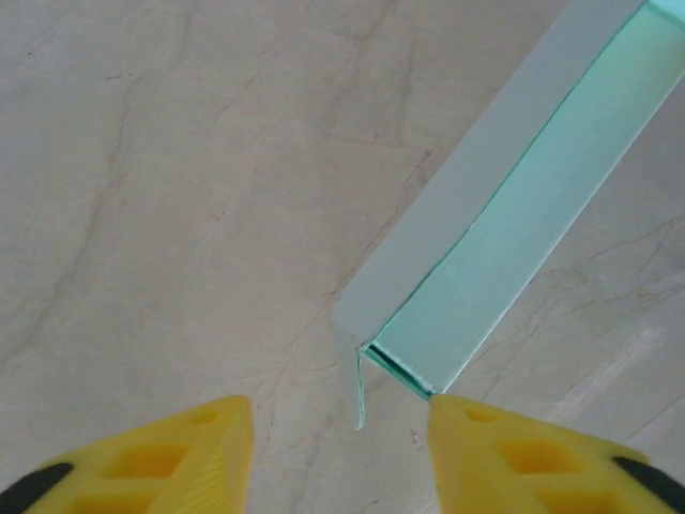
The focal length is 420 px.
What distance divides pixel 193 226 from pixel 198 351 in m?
0.07

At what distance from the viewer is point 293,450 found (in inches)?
9.09

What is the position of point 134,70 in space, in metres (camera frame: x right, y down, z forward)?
(-0.127, -0.118, 0.262)

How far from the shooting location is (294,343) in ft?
0.78

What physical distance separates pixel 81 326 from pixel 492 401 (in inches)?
9.43

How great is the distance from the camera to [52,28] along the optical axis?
269 millimetres

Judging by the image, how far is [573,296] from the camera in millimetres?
227

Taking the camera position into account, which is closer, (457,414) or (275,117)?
(457,414)

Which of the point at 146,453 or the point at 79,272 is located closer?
the point at 146,453

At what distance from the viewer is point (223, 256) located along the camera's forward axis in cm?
24.5

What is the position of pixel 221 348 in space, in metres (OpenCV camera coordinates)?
(-0.066, 0.052, 0.240)

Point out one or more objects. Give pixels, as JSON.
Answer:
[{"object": "paper box", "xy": [503, 214]}]

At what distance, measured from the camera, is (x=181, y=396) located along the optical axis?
23.9 cm

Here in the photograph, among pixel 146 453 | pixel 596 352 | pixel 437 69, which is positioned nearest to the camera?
pixel 146 453

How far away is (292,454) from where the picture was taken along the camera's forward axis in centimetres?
23.1

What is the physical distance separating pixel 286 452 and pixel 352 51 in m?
0.23

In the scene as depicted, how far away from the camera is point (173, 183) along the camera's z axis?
252 mm

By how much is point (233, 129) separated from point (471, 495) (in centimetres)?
23.5
